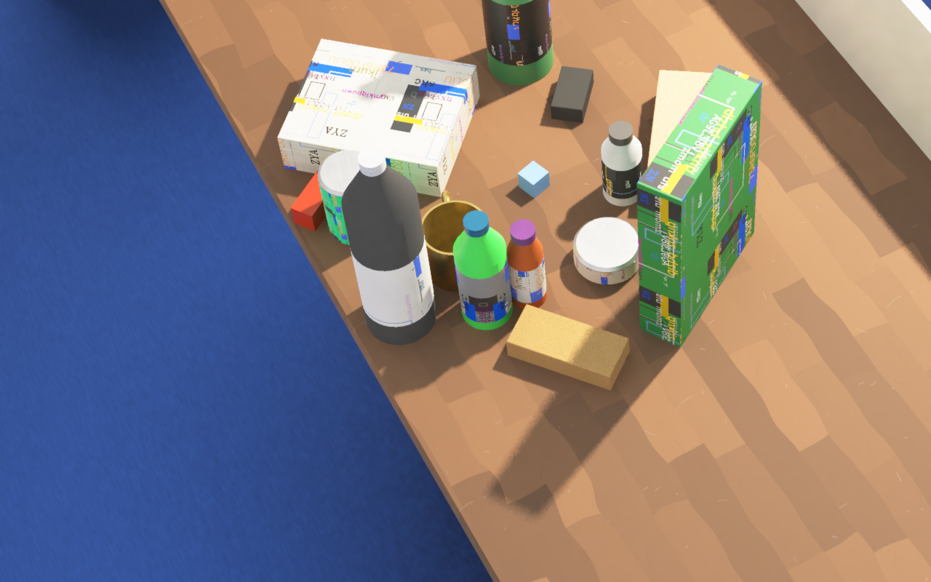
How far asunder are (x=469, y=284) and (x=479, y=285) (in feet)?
0.04

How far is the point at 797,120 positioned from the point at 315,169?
63.0 centimetres

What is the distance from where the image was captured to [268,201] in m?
3.84

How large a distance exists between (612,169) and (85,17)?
1924mm

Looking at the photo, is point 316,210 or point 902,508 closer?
point 902,508

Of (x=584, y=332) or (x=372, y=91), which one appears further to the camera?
(x=372, y=91)

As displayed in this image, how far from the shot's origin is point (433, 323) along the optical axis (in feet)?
8.22

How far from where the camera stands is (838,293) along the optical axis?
2.49 metres

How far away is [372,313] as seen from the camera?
8.069ft

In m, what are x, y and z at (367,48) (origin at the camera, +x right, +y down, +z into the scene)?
(-0.129, -0.321, 2.698)

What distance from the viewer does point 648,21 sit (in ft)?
9.09

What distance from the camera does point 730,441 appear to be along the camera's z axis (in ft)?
7.81

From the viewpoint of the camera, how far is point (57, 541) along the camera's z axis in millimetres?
3450

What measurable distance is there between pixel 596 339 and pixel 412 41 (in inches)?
22.59

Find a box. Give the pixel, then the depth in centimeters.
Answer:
[698, 204], 228.9 centimeters

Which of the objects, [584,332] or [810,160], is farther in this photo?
[810,160]

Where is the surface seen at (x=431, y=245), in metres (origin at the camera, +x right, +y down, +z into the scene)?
(-0.042, -0.057, 2.560)

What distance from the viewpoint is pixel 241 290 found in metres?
3.72
